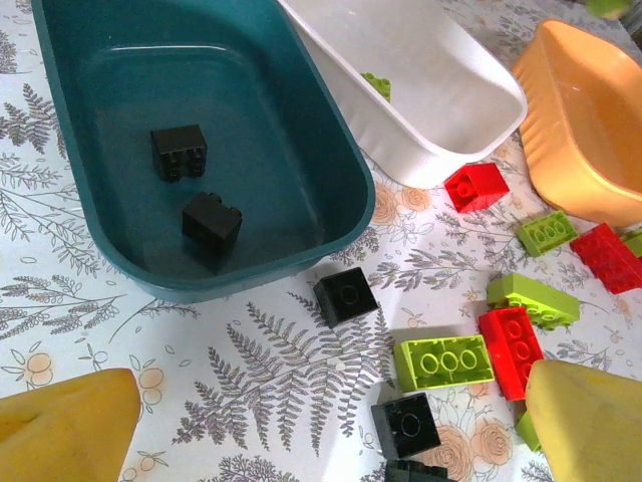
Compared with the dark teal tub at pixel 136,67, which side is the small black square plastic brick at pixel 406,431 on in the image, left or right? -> Right.
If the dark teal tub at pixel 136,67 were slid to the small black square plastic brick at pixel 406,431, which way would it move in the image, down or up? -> Down.
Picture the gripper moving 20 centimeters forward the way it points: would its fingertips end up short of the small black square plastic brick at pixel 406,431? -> No.
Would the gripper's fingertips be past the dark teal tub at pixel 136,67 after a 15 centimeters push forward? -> No.
